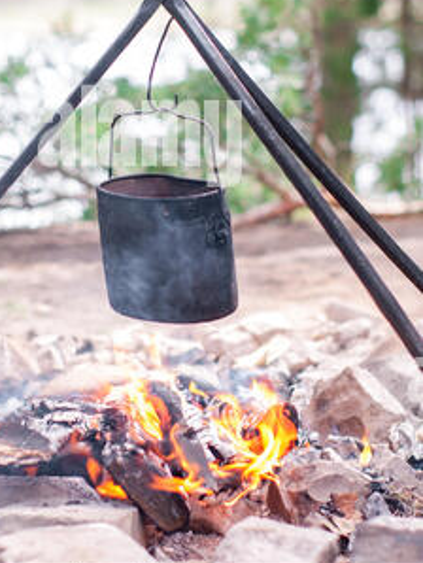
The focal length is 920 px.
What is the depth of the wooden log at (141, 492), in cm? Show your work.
Opposite edges: (110, 443), (182, 531)
Actual size ≈ 35.8 cm
Size in the image = √((182 − 110)² + (531 − 443)²) = 114 px
Depth = focal length × actual size / size in the image = 920 × 35.8 / 114 = 288.9 cm
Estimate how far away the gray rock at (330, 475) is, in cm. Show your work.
Opposite edges: (279, 473), (368, 487)
Actual size ≈ 29.9 cm
Size in the image = √((368 − 279)² + (487 − 473)²) = 90 px
Depth = focal length × actual size / size in the image = 920 × 29.9 / 90 = 305.6 cm
